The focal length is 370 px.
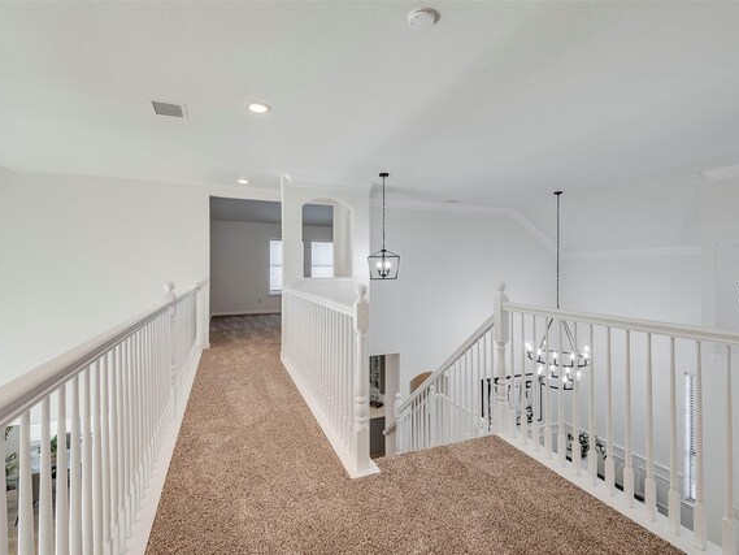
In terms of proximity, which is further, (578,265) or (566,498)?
(578,265)

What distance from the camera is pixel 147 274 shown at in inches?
203

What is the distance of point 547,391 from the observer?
229 cm

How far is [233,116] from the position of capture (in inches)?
118

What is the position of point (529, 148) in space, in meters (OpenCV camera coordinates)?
(1.62, -1.30, 3.75)

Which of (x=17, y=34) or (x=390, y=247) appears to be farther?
(x=390, y=247)

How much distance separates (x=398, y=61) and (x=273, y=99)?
0.98 metres

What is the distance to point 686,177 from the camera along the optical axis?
477 cm

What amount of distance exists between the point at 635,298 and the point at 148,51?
7.65 metres

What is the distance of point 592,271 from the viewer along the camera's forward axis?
7.36 m

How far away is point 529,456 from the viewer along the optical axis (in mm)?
2391

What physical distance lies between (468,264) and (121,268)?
18.9 ft

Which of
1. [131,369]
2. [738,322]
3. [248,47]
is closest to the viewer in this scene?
[131,369]

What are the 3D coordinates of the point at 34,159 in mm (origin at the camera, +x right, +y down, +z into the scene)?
(-3657, -1291, 4189)

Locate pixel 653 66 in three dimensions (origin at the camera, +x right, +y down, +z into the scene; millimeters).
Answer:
(1715, -1268, 2211)

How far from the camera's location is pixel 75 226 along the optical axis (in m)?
4.85

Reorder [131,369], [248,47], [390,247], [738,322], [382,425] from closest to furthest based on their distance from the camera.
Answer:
[131,369] → [248,47] → [738,322] → [390,247] → [382,425]

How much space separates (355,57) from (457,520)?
251cm

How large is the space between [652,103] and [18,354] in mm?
6991

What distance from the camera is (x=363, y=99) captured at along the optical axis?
2.68m

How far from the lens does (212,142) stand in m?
3.62

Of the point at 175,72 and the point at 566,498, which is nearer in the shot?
the point at 566,498

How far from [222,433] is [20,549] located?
74.5 inches
